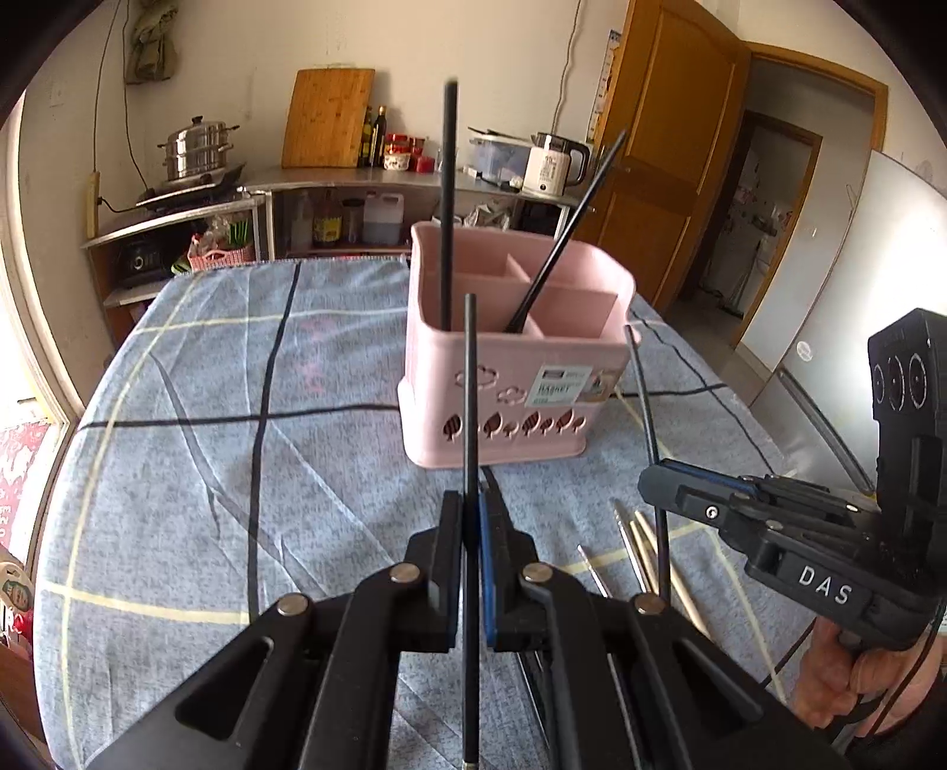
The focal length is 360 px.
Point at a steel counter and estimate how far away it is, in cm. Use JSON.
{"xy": [331, 176], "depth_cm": 93.6}
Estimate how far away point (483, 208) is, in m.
1.271
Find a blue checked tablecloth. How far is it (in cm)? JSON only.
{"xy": [238, 385], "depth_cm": 26.6}
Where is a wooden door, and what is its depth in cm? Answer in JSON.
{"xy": [663, 149], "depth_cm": 108.2}
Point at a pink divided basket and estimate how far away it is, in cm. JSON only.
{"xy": [431, 355], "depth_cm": 19.3}
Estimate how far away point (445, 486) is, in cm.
24.2
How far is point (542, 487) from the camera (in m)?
0.255
